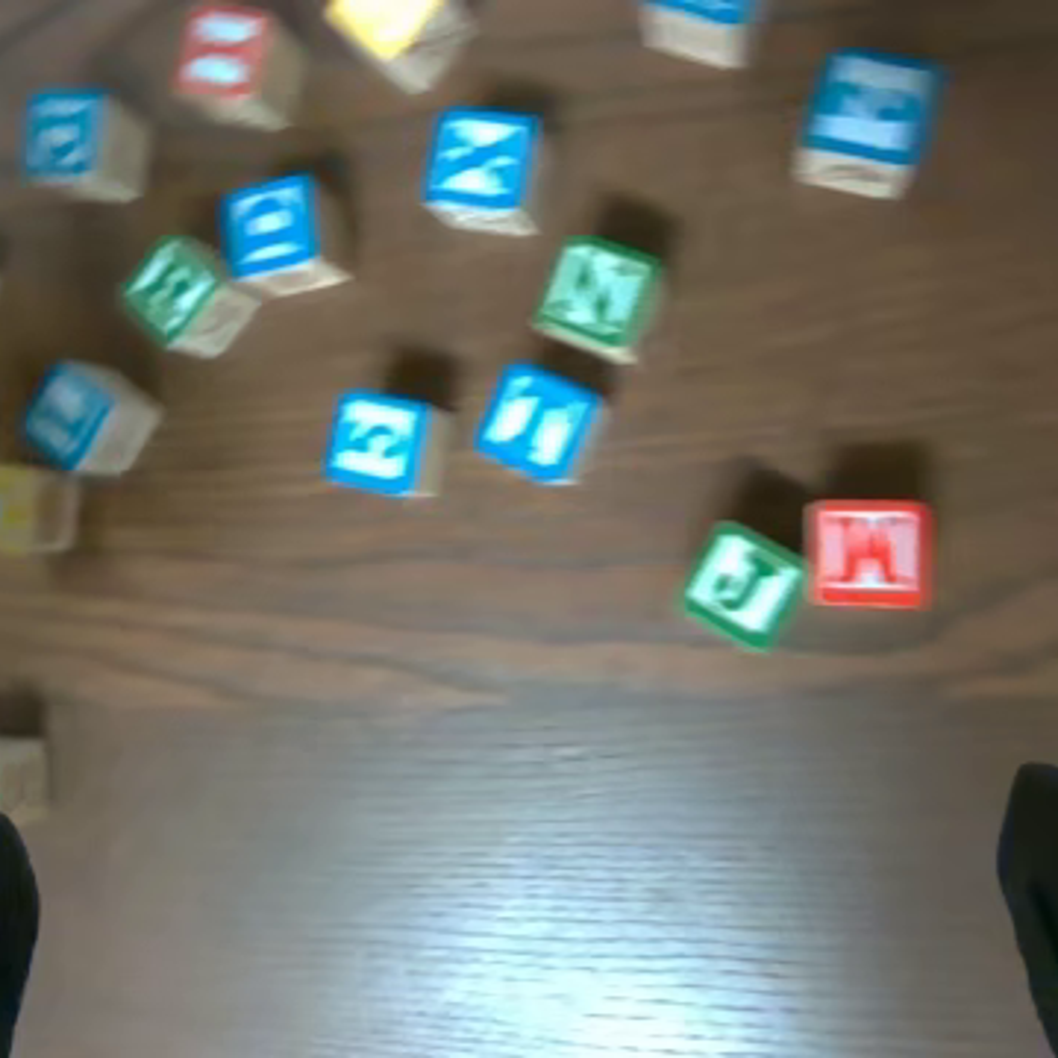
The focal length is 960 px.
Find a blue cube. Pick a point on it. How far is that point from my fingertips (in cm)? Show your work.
Where the fingertips would meet: pixel (484, 873), depth ~ 9.5 cm
Blue cube: pixel (545, 412), depth ~ 29.8 cm
Ahead = object depth - fingertip depth = 29.8 - 9.5 = 20.3 cm
Right of the fingertips ~ 1.8 cm
Down from the fingertips ~ -6.9 cm
Total distance = sqrt(ahead**2 + right**2 + down**2) = sqrt(20.3**2 + 1.8**2 + (-6.9)**2) = 21.5 cm
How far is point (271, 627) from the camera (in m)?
0.358
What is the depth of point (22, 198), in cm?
38.6
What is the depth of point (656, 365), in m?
0.319
